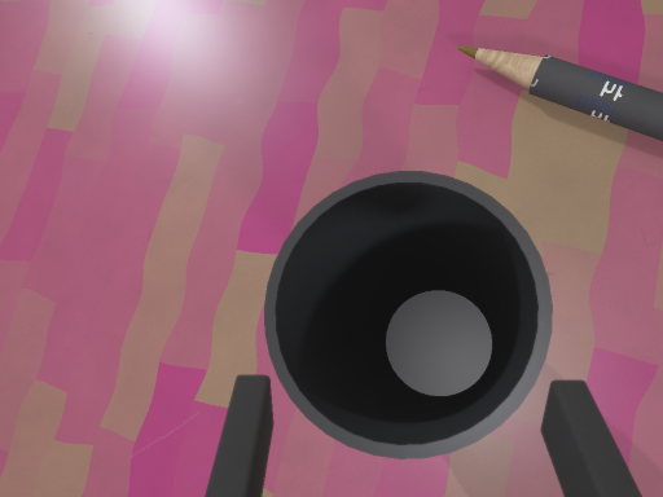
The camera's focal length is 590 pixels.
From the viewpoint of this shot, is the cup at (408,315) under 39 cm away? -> yes
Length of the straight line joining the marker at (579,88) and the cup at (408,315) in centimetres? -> 11.2
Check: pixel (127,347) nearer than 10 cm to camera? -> no
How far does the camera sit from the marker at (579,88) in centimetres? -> 23.3
